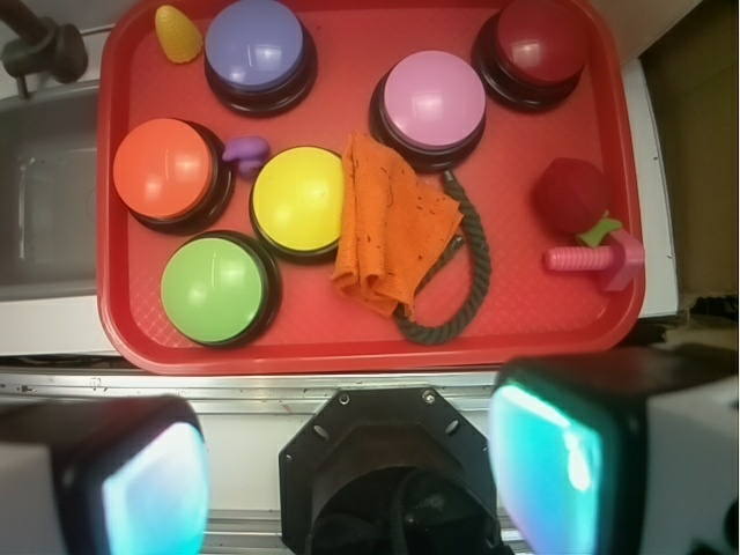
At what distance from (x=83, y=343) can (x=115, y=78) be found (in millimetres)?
215

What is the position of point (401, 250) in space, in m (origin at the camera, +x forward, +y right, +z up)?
(0.264, 0.035, 0.023)

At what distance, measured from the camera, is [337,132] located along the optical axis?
29.0 centimetres

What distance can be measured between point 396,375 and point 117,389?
0.726 ft

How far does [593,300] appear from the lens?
28.9 cm

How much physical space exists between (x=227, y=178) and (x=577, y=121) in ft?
0.909

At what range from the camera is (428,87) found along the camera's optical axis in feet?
0.834

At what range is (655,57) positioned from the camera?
281 mm

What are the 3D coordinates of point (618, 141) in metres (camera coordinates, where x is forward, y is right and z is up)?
(0.279, 0.205, 0.109)

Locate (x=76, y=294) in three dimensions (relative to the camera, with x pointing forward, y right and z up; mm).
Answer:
(299, -224, -9)

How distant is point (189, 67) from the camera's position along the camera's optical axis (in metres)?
0.295

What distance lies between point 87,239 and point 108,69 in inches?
5.42

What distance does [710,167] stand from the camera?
10.22 inches

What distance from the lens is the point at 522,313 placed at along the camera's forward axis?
11.33 inches

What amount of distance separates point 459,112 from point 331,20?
137 millimetres

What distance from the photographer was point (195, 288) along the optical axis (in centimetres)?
25.7

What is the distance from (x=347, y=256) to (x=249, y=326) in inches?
3.54

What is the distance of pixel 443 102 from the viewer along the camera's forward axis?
0.254m
